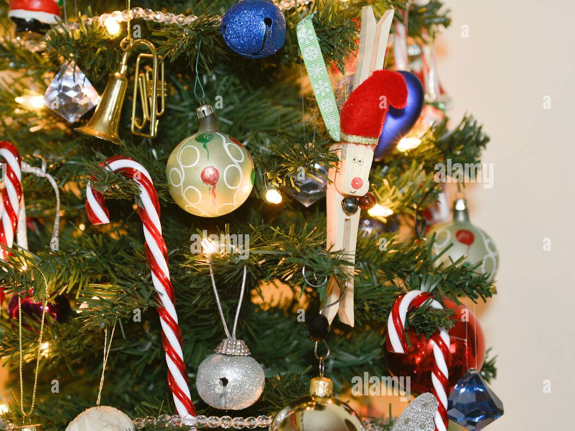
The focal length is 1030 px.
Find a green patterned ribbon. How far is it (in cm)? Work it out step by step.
Position in the image: (319, 76)
Opposite edges: (302, 19), (338, 140)
Size in the image = sqrt((338 - 302)^2 + (140 - 19)^2) = 126 px
Real size ≈ 5.3 cm
Depth = focal length * real size / size in the image = 1030 * 5.3 / 126 = 43.3 cm
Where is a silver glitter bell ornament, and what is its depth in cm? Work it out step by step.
Position in the image: (230, 367)
Opposite edges: (230, 408), (243, 269)
Size in the image = sqrt((243 - 230)^2 + (408 - 269)^2) = 140 px
Real size ≈ 5.9 cm
Depth = focal length * real size / size in the image = 1030 * 5.9 / 140 = 43.4 cm
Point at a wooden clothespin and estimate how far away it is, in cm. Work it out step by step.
Position in the image: (359, 151)
Opposite edges: (330, 322), (385, 12)
Size in the image = sqrt((385 - 330)^2 + (322 - 12)^2) = 315 px
Real size ≈ 13.3 cm
Depth = focal length * real size / size in the image = 1030 * 13.3 / 315 = 43.5 cm
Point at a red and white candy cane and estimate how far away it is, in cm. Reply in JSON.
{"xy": [156, 276], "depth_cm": 44.1}
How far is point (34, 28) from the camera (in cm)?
47.5
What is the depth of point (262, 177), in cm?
44.9
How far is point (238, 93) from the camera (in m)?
0.493
